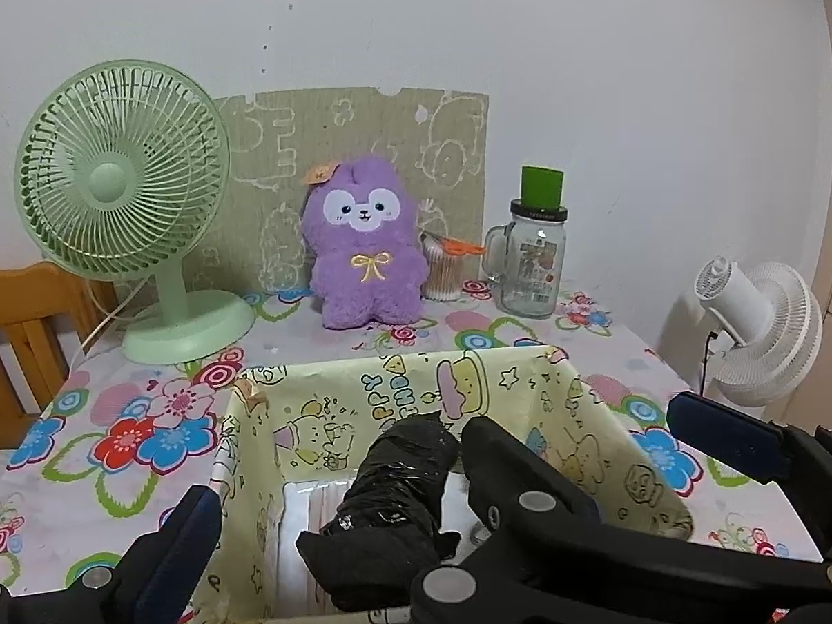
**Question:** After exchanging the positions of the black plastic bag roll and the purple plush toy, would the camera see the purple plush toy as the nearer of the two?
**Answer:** Yes.

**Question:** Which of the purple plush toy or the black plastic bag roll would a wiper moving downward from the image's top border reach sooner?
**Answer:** The purple plush toy.

